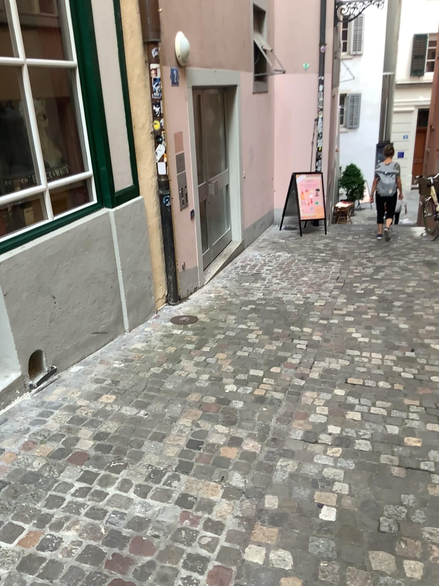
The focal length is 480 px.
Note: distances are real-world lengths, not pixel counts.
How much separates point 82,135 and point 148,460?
7.65 feet

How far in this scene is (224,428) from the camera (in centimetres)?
277

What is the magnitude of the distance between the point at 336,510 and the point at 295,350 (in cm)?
185

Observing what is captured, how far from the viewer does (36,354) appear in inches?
121

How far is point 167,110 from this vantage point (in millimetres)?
4461

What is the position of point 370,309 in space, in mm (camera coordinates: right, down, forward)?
(1542, 228, 4922)

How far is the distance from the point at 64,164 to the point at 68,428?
6.15 feet

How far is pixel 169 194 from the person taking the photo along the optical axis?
4.70 m

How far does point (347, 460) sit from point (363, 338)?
184cm

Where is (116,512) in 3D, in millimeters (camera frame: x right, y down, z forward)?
(-441, 976, 2096)

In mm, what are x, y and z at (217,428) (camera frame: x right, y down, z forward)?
(-8, 806, 2764)

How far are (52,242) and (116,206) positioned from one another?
889 mm

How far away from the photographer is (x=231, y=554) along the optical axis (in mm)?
1916

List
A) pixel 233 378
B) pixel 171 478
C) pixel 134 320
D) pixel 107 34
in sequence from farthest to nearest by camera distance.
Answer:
1. pixel 134 320
2. pixel 107 34
3. pixel 233 378
4. pixel 171 478

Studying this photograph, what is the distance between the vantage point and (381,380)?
339 centimetres

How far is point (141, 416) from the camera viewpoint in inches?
112

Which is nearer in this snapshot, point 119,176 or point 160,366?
point 160,366

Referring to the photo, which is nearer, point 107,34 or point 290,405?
point 290,405

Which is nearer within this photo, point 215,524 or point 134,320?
point 215,524

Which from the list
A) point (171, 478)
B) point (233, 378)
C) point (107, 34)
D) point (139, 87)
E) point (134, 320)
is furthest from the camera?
point (134, 320)

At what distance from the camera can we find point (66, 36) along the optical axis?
10.9ft

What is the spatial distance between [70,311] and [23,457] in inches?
46.5

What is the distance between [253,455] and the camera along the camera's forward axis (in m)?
2.52
